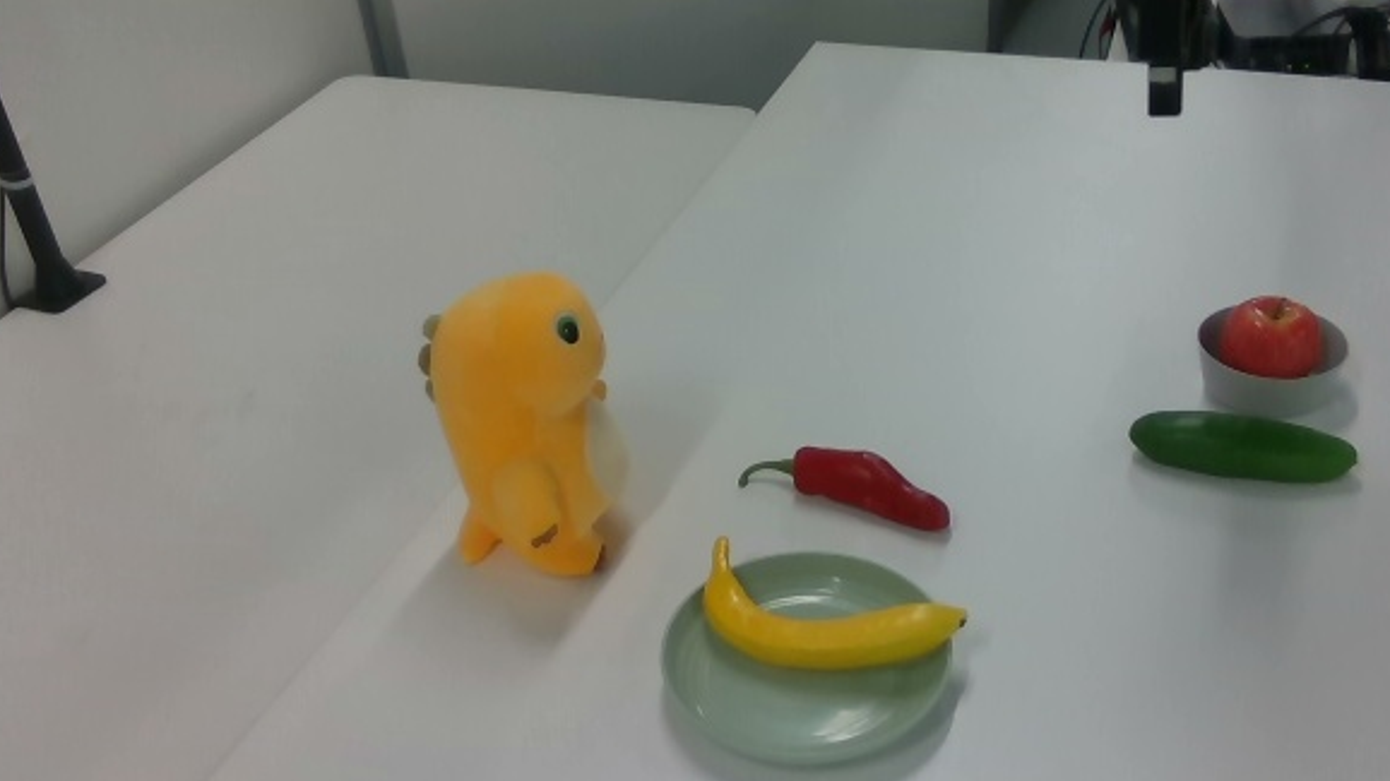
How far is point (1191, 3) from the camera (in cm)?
95.2
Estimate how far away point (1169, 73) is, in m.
0.959
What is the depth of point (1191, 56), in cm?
104.7
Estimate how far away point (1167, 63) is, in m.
0.954
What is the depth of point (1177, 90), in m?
0.970
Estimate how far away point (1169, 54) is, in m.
0.935
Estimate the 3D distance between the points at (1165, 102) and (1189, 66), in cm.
9.8
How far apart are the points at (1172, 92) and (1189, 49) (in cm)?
10.0
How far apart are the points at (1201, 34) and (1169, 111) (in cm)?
9.6
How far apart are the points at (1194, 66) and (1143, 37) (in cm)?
13.1
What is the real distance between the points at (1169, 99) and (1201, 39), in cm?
10.0
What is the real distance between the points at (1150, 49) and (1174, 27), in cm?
2.1
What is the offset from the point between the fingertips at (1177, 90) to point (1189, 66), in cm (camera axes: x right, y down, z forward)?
1.8, -2.5, 3.1
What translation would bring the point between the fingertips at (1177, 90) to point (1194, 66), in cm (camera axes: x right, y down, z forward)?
2.1, -2.4, 2.9
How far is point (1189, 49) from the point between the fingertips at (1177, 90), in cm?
4.6
